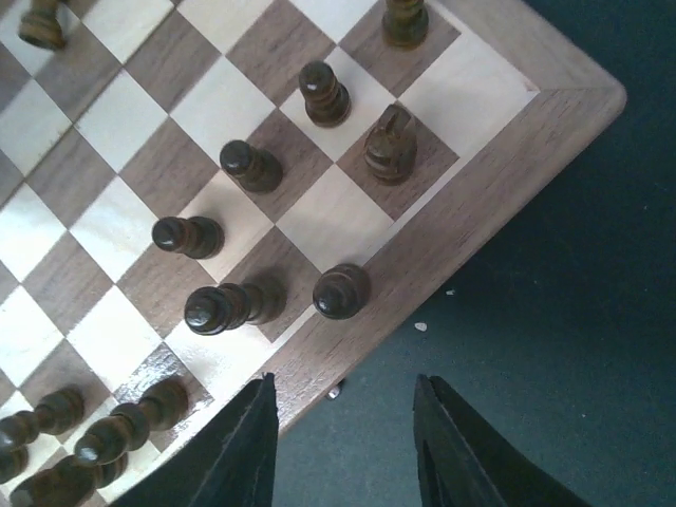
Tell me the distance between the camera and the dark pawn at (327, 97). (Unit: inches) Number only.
4.9
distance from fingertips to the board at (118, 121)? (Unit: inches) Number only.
5.4
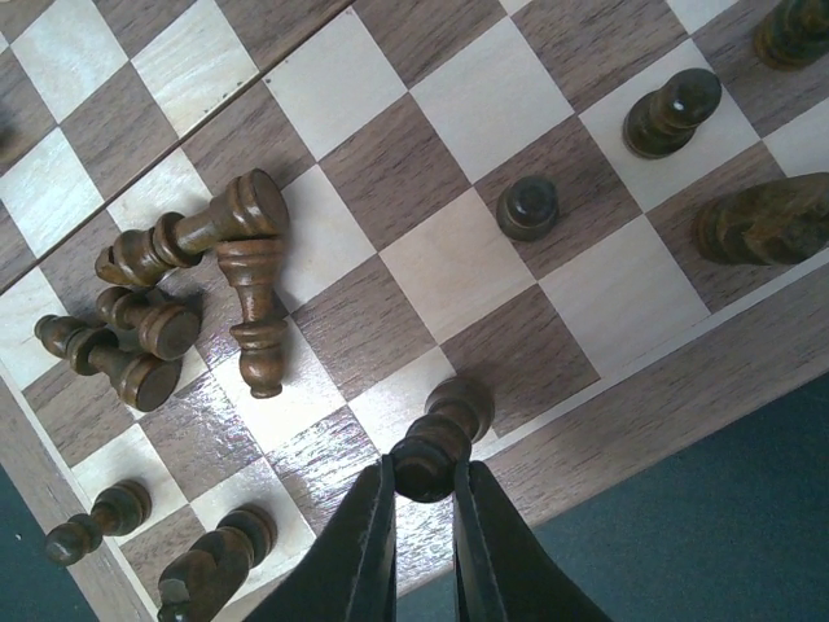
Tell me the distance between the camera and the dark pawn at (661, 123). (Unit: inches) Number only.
4.1
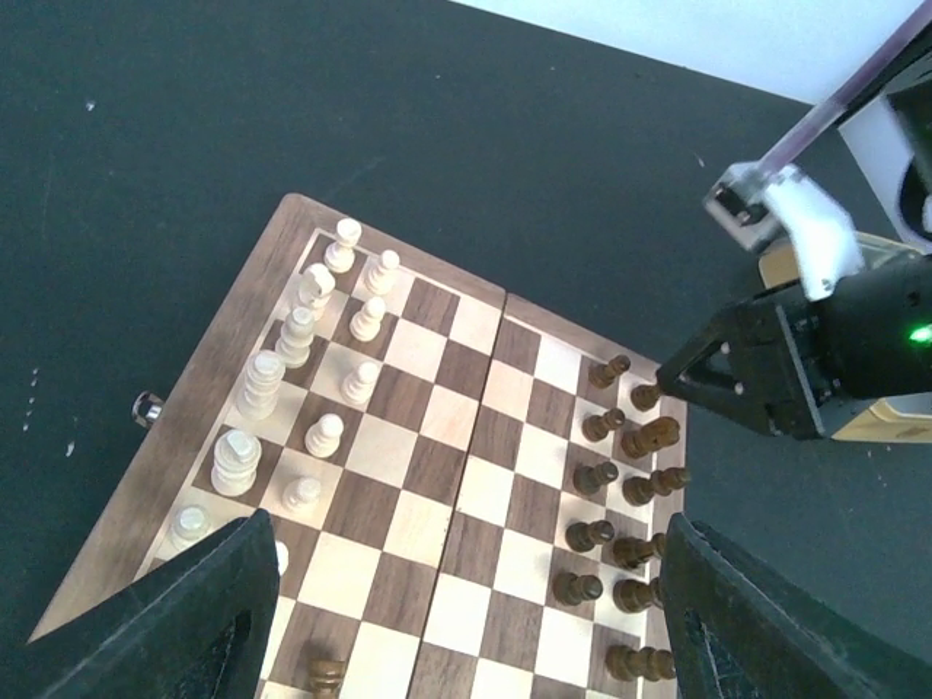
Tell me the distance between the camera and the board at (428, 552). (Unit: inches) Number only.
10.7
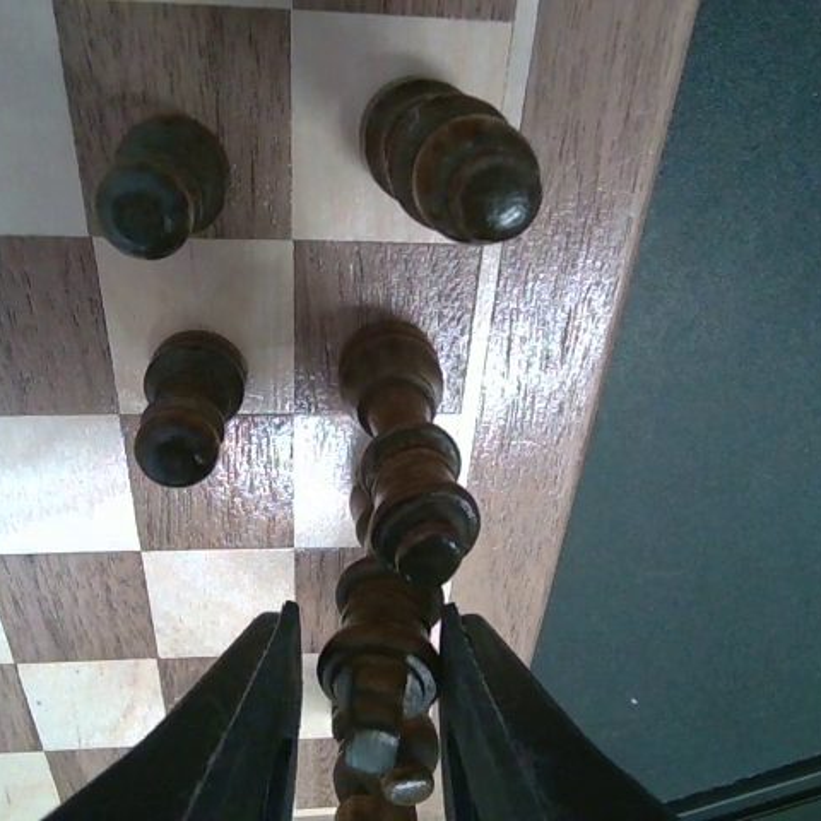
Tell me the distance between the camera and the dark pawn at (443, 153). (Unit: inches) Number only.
2.5
